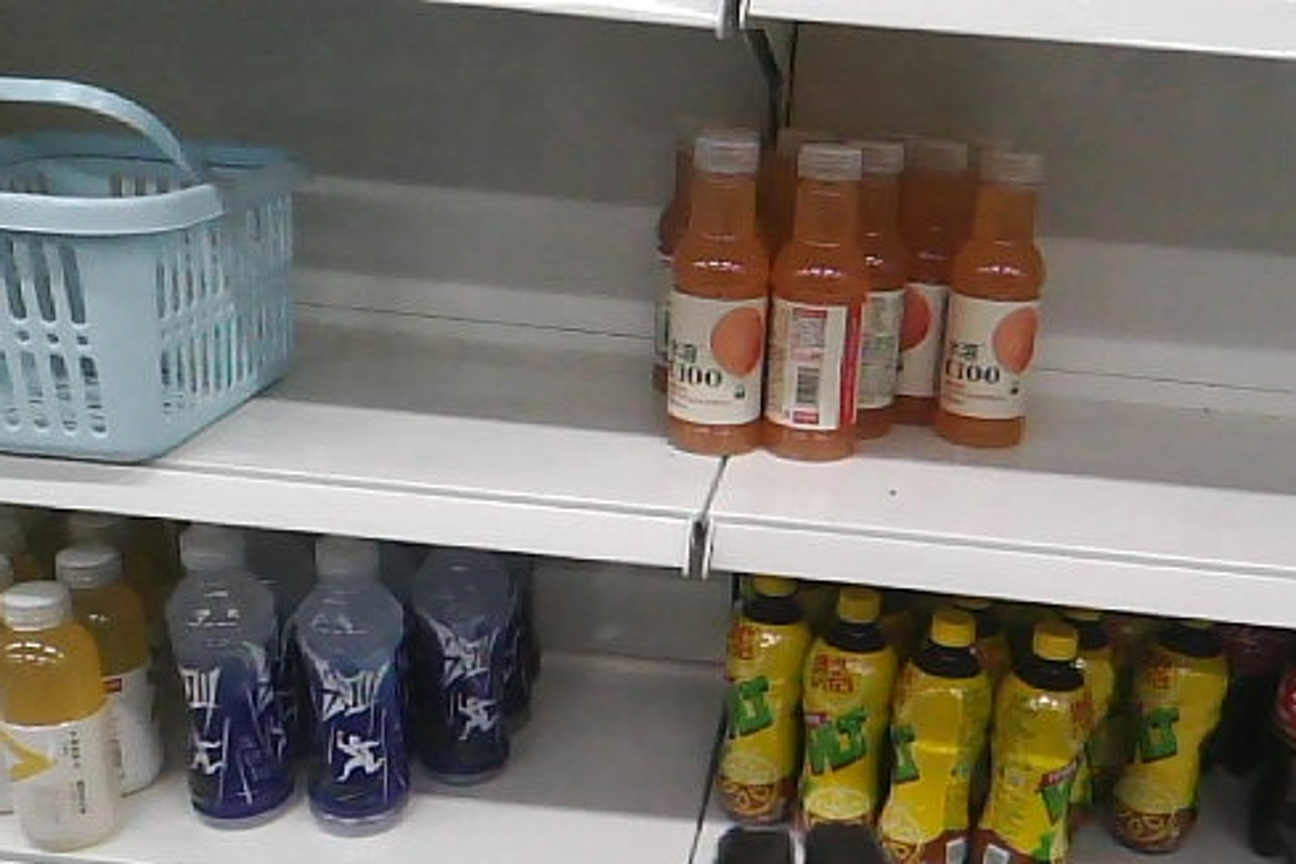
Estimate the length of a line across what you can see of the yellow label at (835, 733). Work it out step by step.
Real span ~ 5.9 cm
Edge pixels: (803, 729), (884, 740)
Apparent span = sqrt((884 - 803)**2 + (740 - 729)**2) = 82 px
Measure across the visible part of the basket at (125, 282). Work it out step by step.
Real span ~ 20.0 cm
Edge pixels: (125, 99), (125, 459)
Apparent span = 459 - 99 = 360 px
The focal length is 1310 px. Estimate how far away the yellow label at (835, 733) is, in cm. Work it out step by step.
Distance from the camera = focal length * real span / apparent span = 1310 * 5.9 / 82 = 94.3 cm
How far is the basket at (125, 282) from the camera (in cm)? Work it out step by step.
Distance from the camera = focal length * real span / apparent span = 1310 * 20.0 / 360 = 72.8 cm
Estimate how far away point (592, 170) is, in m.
1.040
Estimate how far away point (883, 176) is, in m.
0.866
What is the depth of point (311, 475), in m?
0.790
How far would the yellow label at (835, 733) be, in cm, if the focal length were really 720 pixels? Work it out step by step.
Distance from the camera = focal length * real span / apparent span = 720 * 5.9 / 82 = 51.8 cm
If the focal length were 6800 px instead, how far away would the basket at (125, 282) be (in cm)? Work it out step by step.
Distance from the camera = focal length * real span / apparent span = 6800 * 20.0 / 360 = 377.8 cm
